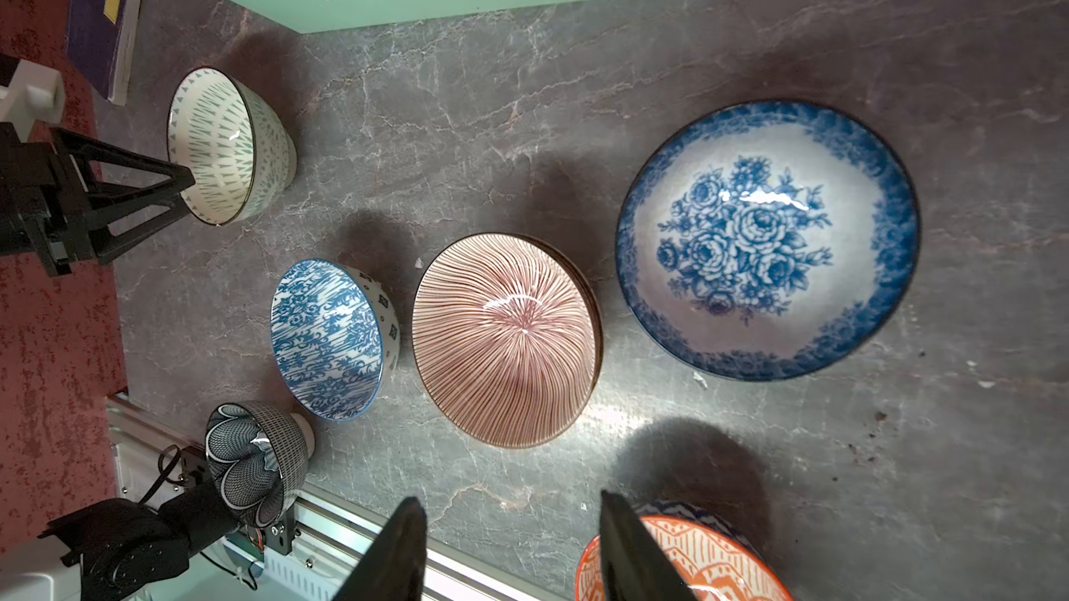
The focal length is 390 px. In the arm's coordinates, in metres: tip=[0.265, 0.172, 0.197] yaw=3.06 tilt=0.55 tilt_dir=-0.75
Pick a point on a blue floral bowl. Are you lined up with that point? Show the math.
Blue floral bowl: pixel (769, 230)
Spot straight below the gripper: (630, 342)
Offset right in the image ~ 0.071 m
Offset up in the image ~ 0.068 m
Image right, in the arm's axes = (cos(yaw), sin(yaw)) = (cos(3.06), sin(3.06)) = (-0.997, 0.082)
Image up, in the arm's axes = (-sin(yaw), cos(yaw)) = (-0.082, -0.997)
Move = offset right * image right + offset up * image up = 0.071 * (-0.997, 0.082) + 0.068 * (-0.082, -0.997) = (-0.076, -0.062) m
New position = tip + move = (0.265, 0.172) + (-0.076, -0.062) = (0.189, 0.110) m
Length of the move = sqrt((-0.076)**2 + (-0.062)**2) = 0.098 m
Lined up (within 0.02 m)? 0.098 >= 0.02, so no
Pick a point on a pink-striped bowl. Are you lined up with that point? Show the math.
Pink-striped bowl: pixel (508, 337)
Spot straight below the gripper: (630, 342)
Offset right in the image ~ -0.075 m
Offset up in the image ~ 0.001 m
Image right, in the arm's axes = (cos(yaw), sin(yaw)) = (cos(3.06), sin(3.06)) = (-0.997, 0.082)
Image up, in the arm's axes = (-sin(yaw), cos(yaw)) = (-0.082, -0.997)
Move = offset right * image right + offset up * image up = -0.075 * (-0.997, 0.082) + 0.001 * (-0.082, -0.997) = (0.075, -0.007) m
New position = tip + move = (0.265, 0.172) + (0.075, -0.007) = (0.340, 0.165) m
Length of the move = sqrt(0.075**2 + (-0.007)**2) = 0.075 m
Lined up (within 0.02 m)? 0.075 >= 0.02, so no
